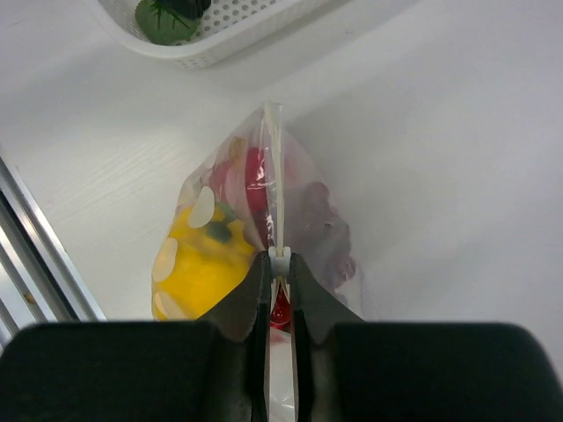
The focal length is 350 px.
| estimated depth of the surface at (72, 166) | 370 millimeters |
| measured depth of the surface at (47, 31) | 368 millimeters |
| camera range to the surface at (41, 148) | 368 millimeters |
